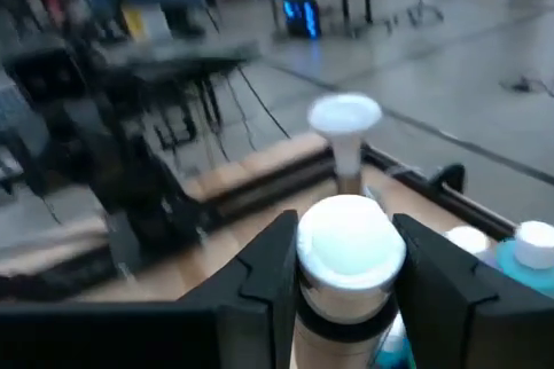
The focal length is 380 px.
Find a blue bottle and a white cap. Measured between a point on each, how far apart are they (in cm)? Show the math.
Blue bottle: at (531, 259), depth ≈ 26.2 cm
White cap: at (538, 237), depth ≈ 26.1 cm
Difference across the image ≈ 1.6 cm
Depth difference = 26.2 - 26.1 = 0.1 cm
Distance = √(difference across the image² + depth difference²) = √(1.6² + 0.1²) = 1.6 cm
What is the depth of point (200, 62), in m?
0.89
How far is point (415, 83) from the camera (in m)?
3.23
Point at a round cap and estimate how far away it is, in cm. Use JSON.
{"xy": [350, 244], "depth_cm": 9.0}
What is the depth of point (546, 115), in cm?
249.2
